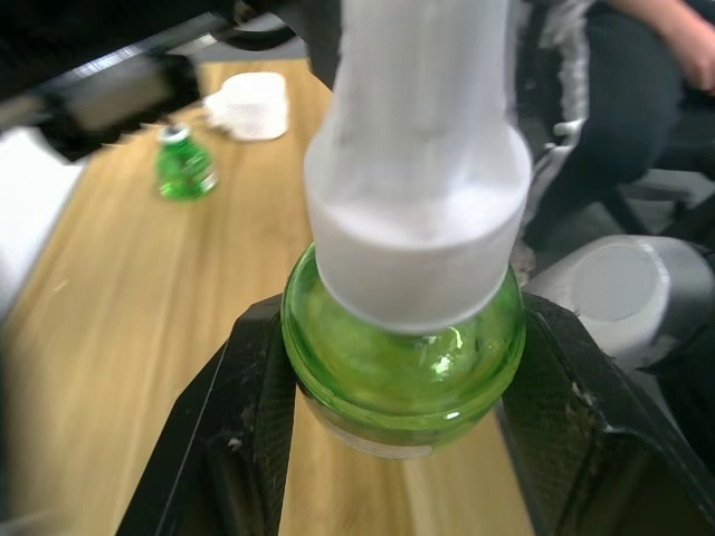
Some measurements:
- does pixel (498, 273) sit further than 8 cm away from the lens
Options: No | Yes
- No
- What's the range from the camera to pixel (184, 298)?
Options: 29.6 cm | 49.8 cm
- 29.6 cm
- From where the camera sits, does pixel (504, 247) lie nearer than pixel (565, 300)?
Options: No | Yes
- Yes
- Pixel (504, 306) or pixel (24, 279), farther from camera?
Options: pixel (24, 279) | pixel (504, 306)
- pixel (24, 279)
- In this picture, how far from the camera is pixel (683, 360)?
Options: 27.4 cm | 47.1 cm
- 27.4 cm
